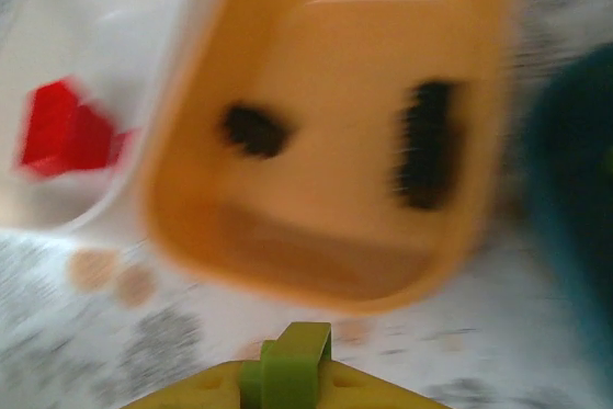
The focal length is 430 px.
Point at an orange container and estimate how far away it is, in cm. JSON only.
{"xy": [325, 41], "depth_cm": 30.2}
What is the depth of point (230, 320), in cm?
25.1
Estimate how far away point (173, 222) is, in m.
0.233
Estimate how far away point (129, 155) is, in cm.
23.4
